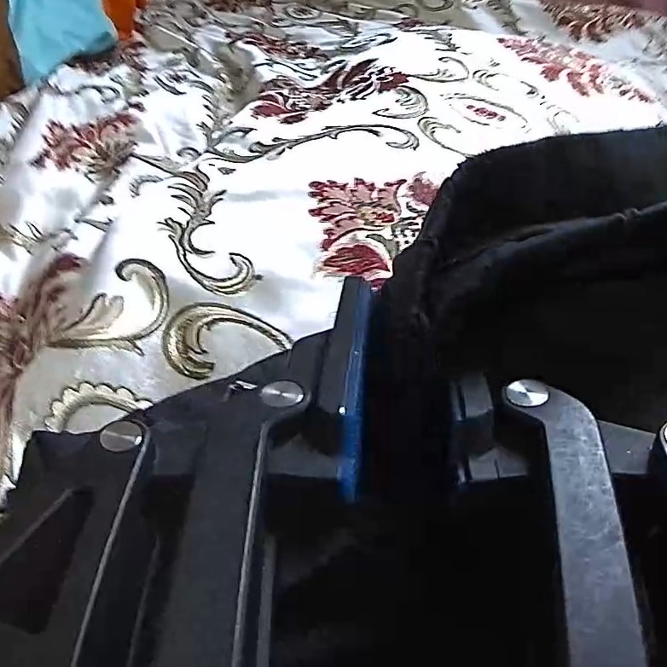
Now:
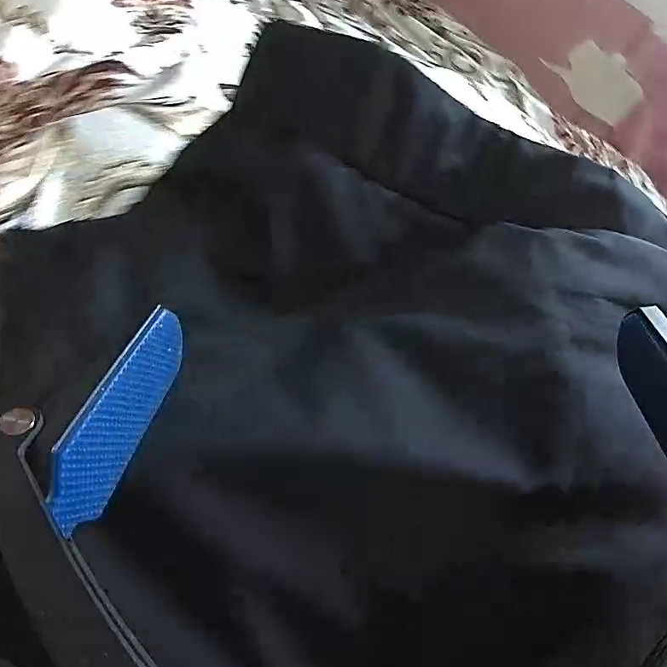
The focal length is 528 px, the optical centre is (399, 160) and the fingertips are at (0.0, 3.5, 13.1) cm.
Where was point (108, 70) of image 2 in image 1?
[57, 272]
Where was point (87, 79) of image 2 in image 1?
[44, 290]
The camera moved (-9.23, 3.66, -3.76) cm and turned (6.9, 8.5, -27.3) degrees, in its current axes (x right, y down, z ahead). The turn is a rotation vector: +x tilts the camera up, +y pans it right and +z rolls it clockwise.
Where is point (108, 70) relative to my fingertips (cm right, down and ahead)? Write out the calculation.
In image 1: (57, 272)
Lens distortion: too large to triangulate
Depth ≈ 26.5 cm
Right of the camera ≈ -16.5 cm
Down from the camera ≈ -5.1 cm
From the fingertips = (right, down, depth) − fingertips = (-16.5, -5.1, 26.5) − (0.0, 3.5, 13.1) = (-16.5, -8.6, 13.4) cm
Between the fingers? no
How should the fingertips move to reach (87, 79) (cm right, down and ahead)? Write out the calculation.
In image 1: (44, 290)
Lens distortion: too large to triangulate
Depth ≈ 25.7 cm
Right of the camera ≈ -17.5 cm
Down from the camera ≈ -4.5 cm
From the fingertips = (right, down, depth) − fingertips = (-17.5, -4.5, 25.7) − (0.0, 3.5, 13.1) = (-17.5, -8.0, 12.6) cm
Between the fingers? no
